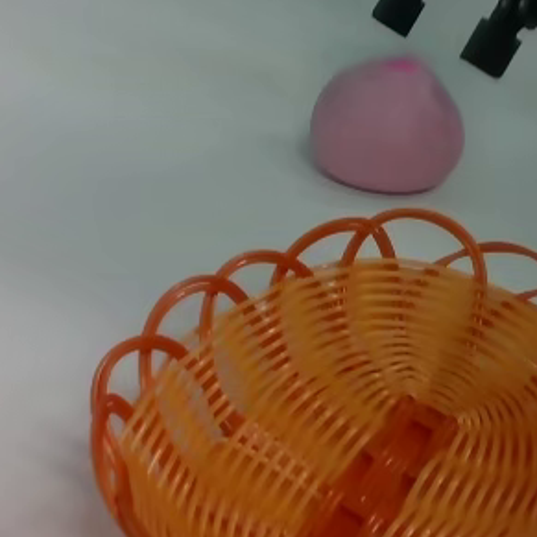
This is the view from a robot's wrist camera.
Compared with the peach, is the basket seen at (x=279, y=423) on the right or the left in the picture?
Left.
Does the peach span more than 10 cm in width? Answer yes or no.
No.
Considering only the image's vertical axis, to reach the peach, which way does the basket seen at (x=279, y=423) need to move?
Up.
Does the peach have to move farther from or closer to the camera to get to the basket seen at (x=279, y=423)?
Closer.
